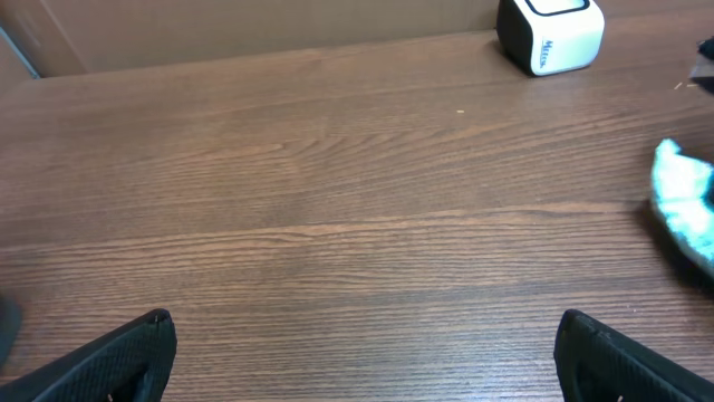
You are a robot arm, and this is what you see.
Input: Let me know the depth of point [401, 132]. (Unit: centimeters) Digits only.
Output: 39.1
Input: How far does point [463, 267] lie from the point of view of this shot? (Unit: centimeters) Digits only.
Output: 26.4
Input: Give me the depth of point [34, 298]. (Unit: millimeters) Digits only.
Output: 282
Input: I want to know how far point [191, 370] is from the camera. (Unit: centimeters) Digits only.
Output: 23.1
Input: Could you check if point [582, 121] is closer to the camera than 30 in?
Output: yes
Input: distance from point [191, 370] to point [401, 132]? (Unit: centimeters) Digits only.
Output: 28.7
